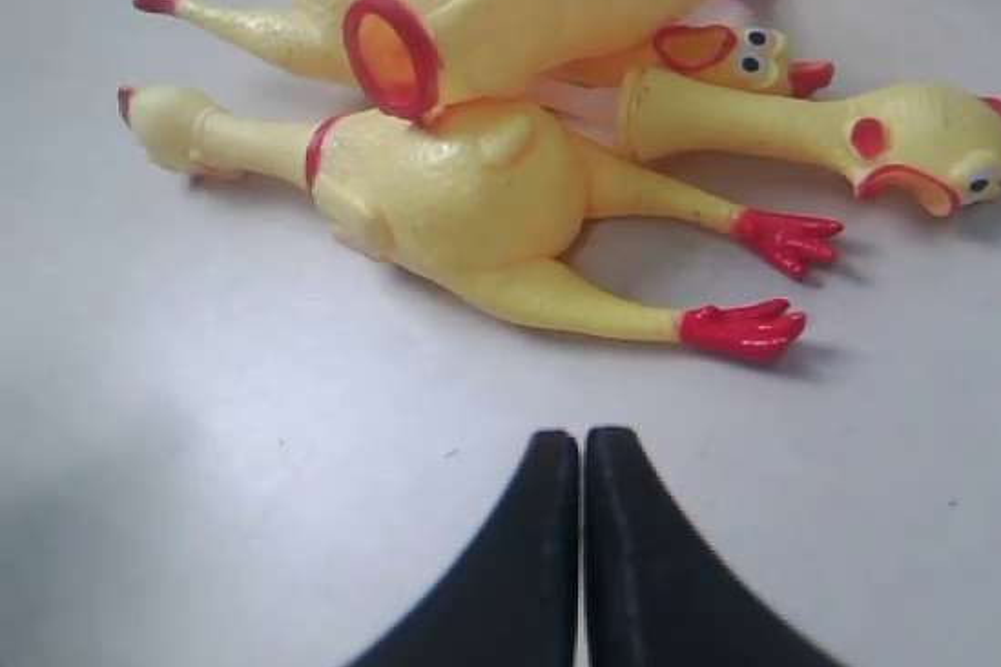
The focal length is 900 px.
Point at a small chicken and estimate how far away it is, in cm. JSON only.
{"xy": [476, 201], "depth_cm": 33.5}
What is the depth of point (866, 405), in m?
0.317
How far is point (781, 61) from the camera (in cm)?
37.4
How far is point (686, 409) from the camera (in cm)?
33.5
